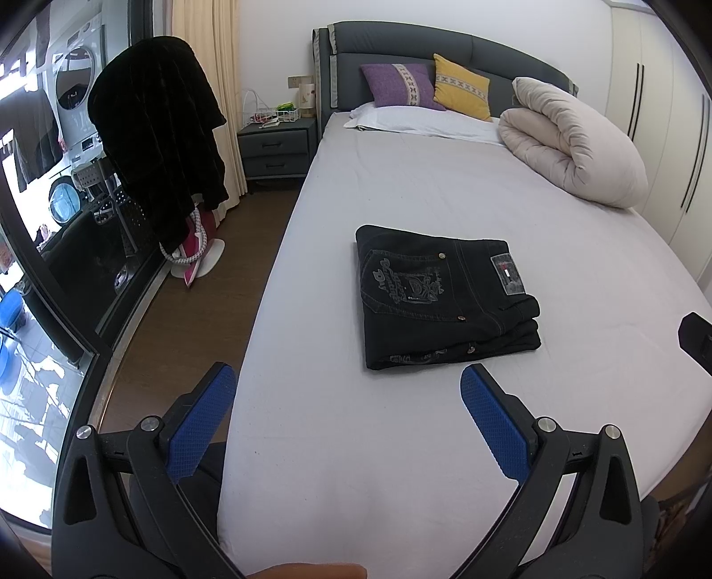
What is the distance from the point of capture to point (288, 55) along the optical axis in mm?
1470

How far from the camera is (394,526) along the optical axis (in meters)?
0.21
